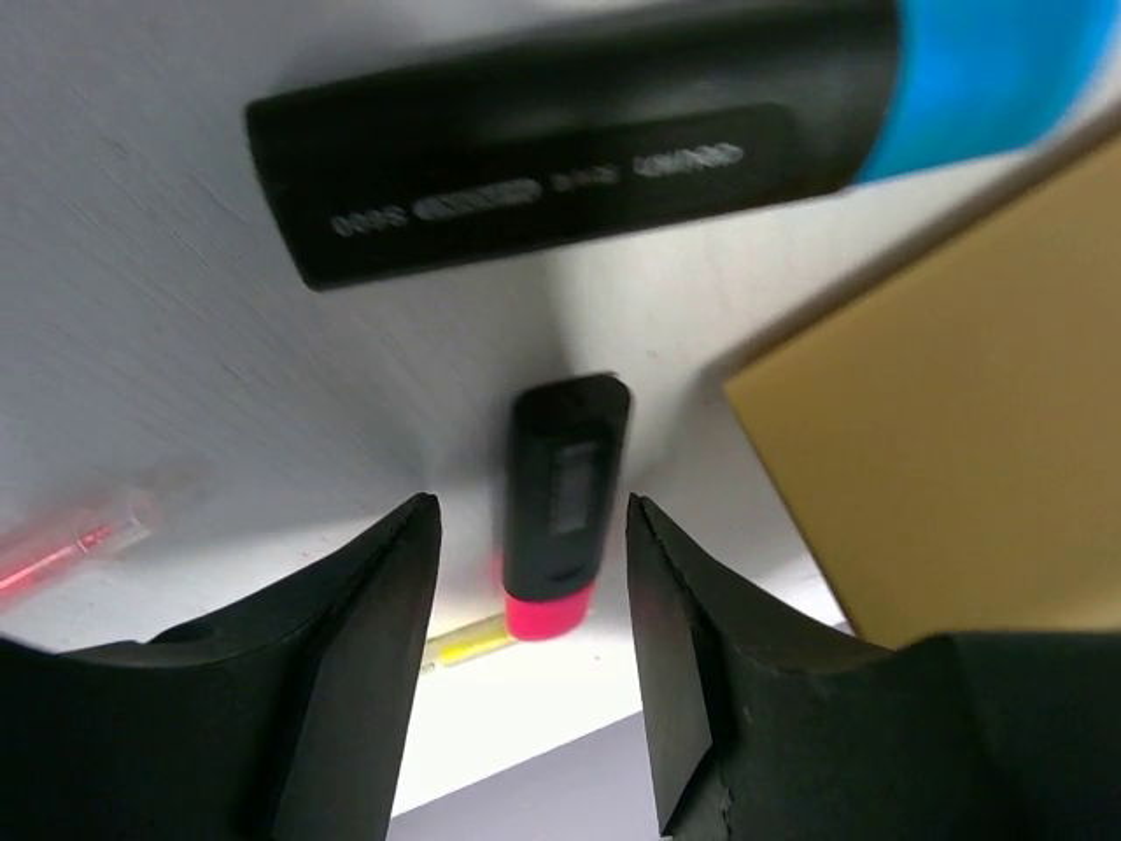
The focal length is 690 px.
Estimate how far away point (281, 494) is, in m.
0.133
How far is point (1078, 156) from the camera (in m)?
0.124
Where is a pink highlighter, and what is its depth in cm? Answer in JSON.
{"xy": [566, 424], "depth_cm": 12.9}
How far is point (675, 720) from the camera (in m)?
0.087
